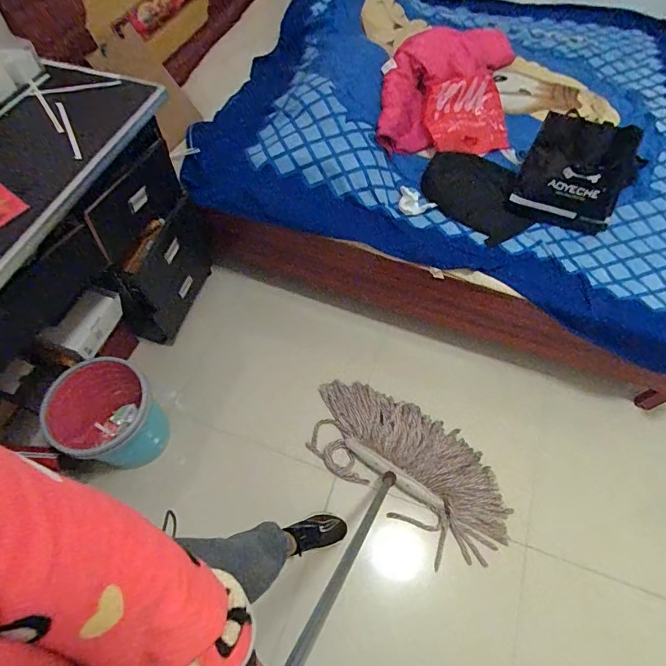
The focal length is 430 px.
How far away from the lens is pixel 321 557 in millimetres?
1332

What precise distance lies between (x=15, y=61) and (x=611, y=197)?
1.753 metres

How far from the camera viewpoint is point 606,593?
140.6 cm

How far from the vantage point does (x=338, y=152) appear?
4.797 ft

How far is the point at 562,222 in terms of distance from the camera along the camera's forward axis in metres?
1.420

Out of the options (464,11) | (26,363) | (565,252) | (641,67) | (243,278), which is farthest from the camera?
(464,11)

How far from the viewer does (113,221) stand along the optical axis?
1.261 m

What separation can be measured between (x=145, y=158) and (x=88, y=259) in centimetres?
33.1

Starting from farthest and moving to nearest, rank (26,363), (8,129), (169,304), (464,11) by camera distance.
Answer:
(464,11)
(169,304)
(26,363)
(8,129)

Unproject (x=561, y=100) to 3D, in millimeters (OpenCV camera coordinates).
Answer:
(981, -996, 1842)

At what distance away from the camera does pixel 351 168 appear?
57.45 inches

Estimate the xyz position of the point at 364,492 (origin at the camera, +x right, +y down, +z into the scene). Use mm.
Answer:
(103, 515, 1386)

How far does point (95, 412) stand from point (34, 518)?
134.4 cm

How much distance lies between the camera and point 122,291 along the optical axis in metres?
1.407

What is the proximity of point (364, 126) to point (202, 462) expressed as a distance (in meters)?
1.299

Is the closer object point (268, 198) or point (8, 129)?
point (8, 129)

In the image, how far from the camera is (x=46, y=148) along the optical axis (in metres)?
1.070

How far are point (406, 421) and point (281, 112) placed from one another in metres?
1.180

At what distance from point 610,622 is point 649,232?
1.282 m

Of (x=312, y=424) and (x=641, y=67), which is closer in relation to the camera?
(x=312, y=424)

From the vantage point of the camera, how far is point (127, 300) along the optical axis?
1439 millimetres

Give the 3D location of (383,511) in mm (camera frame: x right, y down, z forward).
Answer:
(165, 576, 1390)

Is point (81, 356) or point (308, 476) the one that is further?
point (308, 476)
